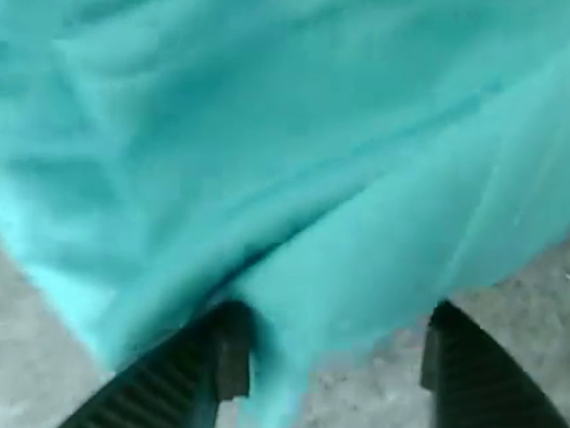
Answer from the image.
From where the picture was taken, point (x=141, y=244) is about 12 centimeters away.
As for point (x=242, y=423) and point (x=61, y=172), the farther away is point (x=242, y=423).
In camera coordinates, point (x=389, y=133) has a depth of 12 centimeters.
